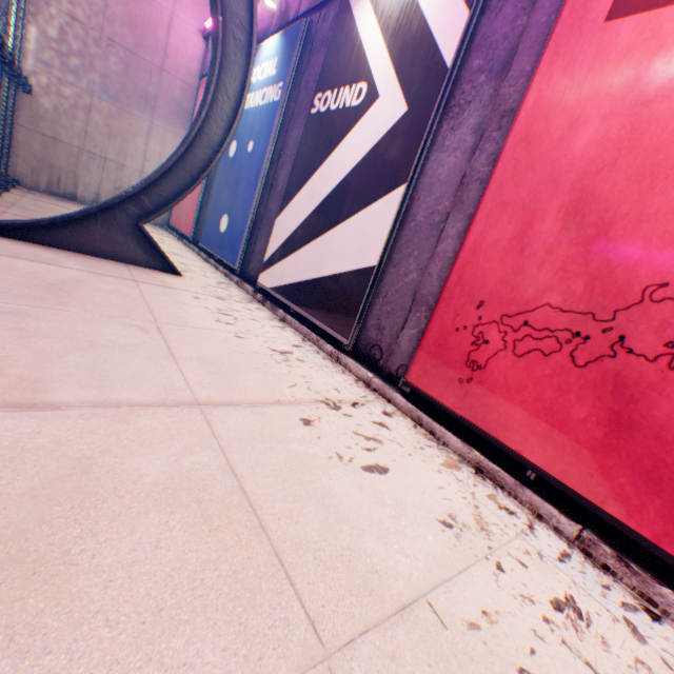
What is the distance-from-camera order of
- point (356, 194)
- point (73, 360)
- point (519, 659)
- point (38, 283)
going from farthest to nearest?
point (356, 194)
point (38, 283)
point (73, 360)
point (519, 659)

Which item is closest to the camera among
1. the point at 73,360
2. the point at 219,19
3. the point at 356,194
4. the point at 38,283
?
the point at 73,360

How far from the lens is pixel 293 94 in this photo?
595 centimetres

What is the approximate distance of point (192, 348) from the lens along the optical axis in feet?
9.74

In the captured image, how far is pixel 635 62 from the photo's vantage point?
7.08ft

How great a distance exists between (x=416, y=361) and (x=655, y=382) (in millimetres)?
1639

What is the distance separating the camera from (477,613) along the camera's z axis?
1409mm

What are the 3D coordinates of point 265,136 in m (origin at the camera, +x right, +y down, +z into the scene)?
(-1.32, -3.72, 6.24)

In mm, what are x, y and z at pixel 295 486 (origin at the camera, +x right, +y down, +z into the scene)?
(-217, 778, 1760)

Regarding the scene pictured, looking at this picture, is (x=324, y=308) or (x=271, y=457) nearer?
(x=271, y=457)

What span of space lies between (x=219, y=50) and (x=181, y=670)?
6.23 m

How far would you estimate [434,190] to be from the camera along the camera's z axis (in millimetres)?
3408

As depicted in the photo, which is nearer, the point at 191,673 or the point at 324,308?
the point at 191,673

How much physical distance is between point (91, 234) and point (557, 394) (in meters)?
5.74

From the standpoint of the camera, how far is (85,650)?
0.89m

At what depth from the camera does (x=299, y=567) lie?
4.36 ft

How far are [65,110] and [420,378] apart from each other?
40.3 ft

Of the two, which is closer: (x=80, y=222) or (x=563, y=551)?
(x=563, y=551)

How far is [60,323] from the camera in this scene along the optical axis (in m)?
2.56

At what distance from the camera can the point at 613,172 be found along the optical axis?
85.8 inches

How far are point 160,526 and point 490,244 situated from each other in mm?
2832

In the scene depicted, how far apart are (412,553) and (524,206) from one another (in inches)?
98.1

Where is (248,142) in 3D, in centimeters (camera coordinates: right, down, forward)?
(-181, -395, 686)
